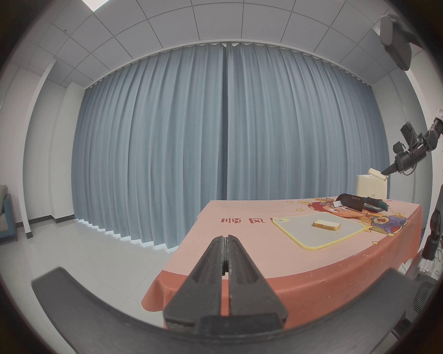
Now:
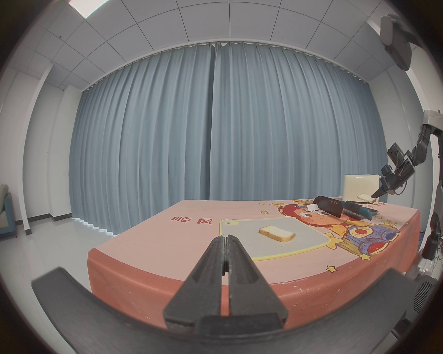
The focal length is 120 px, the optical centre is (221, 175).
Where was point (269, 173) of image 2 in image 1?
[283, 173]
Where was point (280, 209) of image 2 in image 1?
[310, 206]
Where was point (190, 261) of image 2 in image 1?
[284, 258]
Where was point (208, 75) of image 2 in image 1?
[221, 75]
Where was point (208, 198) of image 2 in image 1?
[225, 197]
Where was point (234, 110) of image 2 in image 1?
[249, 110]
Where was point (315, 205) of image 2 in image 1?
[339, 201]
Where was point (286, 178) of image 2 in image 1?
[299, 178]
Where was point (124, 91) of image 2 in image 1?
[132, 89]
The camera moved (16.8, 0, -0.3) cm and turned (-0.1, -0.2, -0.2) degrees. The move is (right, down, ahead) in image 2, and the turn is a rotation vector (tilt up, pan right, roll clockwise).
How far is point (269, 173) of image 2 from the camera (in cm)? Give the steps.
Match in image 1: (283, 173)
Lens distortion: too large to triangulate
Depth ≈ 116.2 cm
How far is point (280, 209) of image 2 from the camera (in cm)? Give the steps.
Match in image 1: (310, 206)
Lens distortion: too large to triangulate
Depth ≈ 49.3 cm
